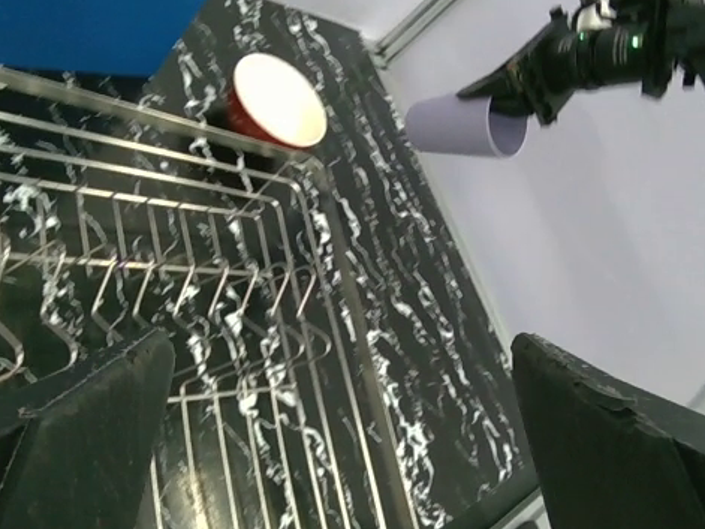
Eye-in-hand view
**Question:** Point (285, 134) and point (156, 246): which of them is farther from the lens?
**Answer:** Point (285, 134) is the more distant one.

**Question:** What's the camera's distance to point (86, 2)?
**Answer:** I'd estimate 0.464 m.

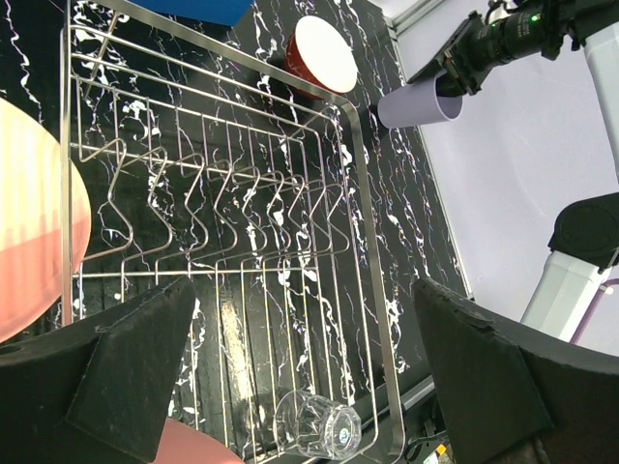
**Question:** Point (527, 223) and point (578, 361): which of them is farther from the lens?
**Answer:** Point (527, 223) is the more distant one.

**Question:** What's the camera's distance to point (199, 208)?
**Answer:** I'd estimate 0.407 m.

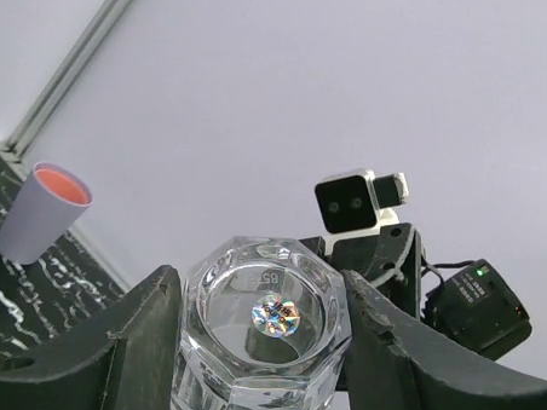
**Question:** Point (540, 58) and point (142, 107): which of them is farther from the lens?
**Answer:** Point (142, 107) is the more distant one.

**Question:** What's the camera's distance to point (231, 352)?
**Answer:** I'd estimate 0.116 m.

